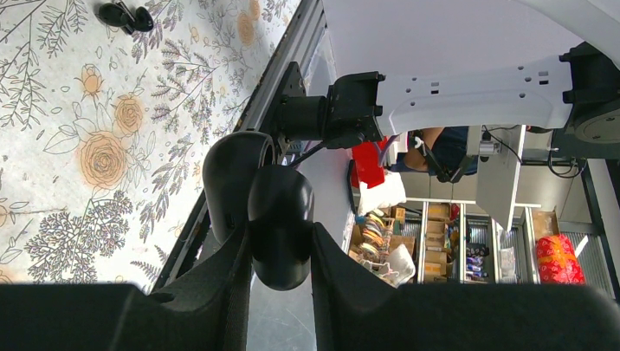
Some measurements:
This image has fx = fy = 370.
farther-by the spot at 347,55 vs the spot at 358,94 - 13 inches.
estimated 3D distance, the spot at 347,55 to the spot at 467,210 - 160 inches.
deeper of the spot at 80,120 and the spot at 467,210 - The spot at 467,210.
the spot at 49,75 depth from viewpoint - 9 inches.
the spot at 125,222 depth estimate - 11 inches.
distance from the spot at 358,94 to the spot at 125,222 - 12 inches.
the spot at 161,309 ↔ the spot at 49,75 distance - 9 inches.
